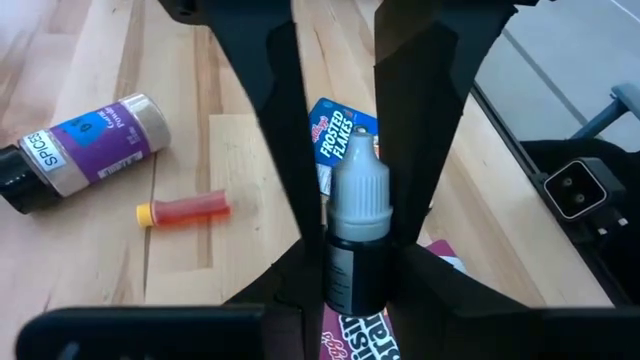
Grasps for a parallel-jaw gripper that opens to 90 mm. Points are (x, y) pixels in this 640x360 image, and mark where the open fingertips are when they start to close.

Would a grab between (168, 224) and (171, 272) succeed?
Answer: No

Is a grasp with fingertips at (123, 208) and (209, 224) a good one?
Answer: No

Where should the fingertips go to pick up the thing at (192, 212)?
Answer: [[184, 191], [189, 233]]

